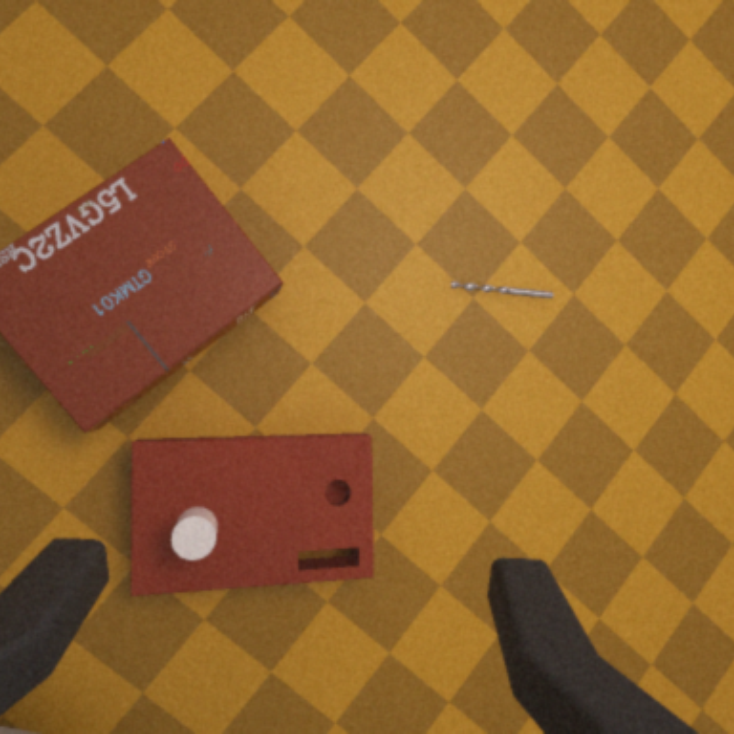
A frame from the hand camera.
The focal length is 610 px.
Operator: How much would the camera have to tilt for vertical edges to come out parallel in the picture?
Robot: 77°
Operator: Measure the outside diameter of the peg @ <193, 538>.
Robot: 1.6 centimetres
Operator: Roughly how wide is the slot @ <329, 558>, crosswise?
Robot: 0.8 centimetres
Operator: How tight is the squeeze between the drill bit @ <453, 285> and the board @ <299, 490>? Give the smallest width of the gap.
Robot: 7.8 centimetres
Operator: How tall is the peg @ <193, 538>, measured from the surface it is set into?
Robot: 1.9 centimetres
